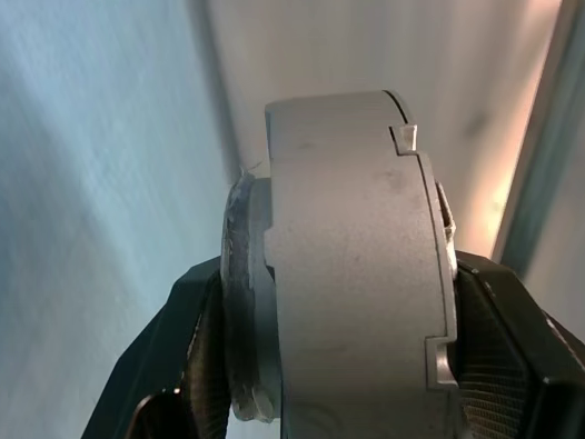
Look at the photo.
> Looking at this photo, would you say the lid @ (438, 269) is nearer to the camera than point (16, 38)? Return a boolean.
true
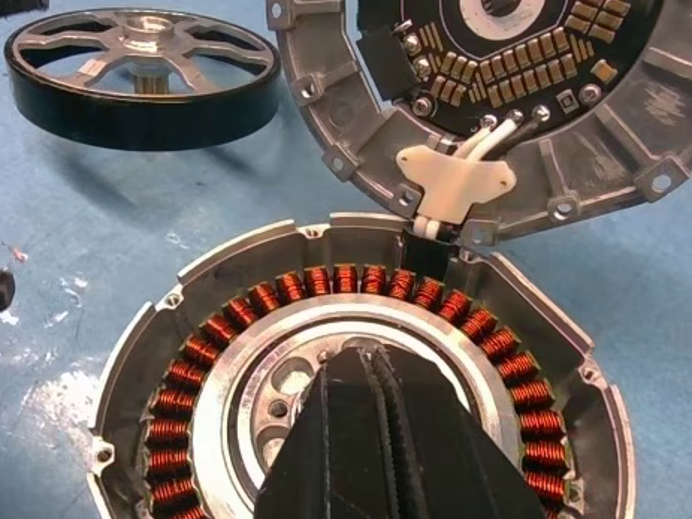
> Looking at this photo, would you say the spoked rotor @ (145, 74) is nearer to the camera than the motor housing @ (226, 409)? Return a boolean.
false
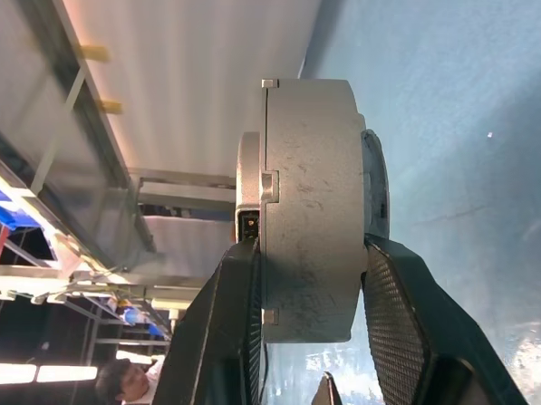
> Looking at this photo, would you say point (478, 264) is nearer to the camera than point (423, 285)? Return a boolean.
false
